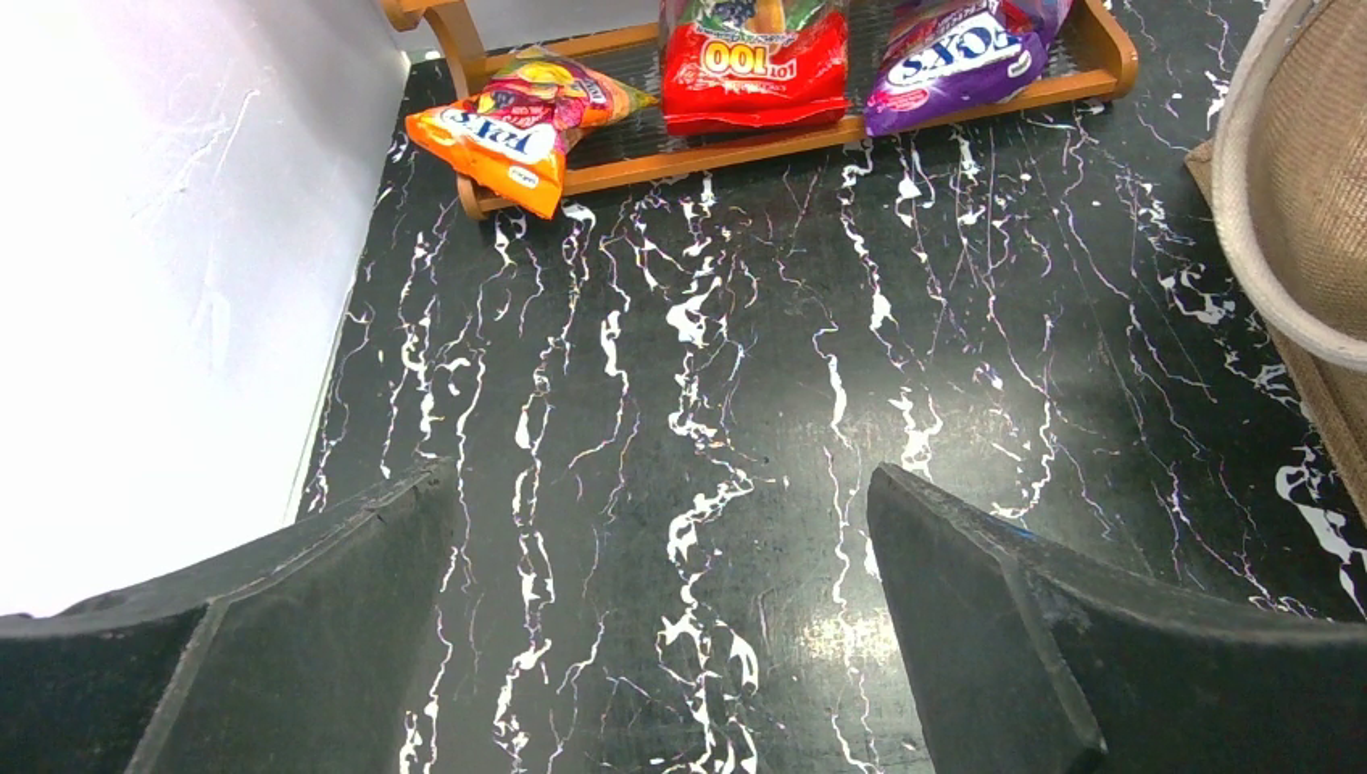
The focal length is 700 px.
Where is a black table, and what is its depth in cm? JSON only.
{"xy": [661, 500], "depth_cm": 40.8}
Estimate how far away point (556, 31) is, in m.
0.64
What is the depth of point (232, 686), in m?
0.07
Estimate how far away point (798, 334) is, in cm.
45.1
